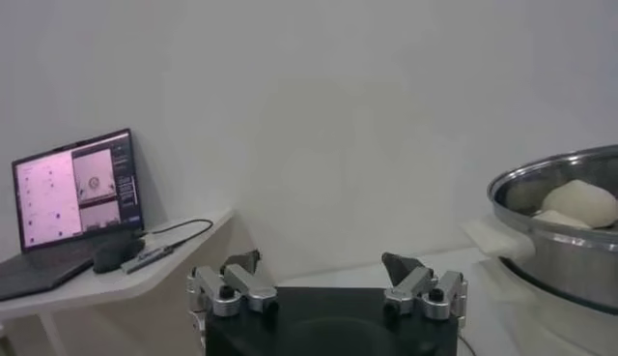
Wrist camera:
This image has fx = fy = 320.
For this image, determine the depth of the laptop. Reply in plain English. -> Along the camera's viewing axis, the laptop is 0.795 meters out.
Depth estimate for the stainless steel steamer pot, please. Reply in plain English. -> The stainless steel steamer pot sits 0.273 meters from the camera.
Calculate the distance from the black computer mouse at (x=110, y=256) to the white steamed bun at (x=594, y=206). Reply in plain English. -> The direct distance between the black computer mouse at (x=110, y=256) and the white steamed bun at (x=594, y=206) works out to 0.720 meters.
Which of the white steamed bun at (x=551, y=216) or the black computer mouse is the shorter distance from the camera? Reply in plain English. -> Comparing the white steamed bun at (x=551, y=216) with the black computer mouse, the nearer to the camera is the white steamed bun.
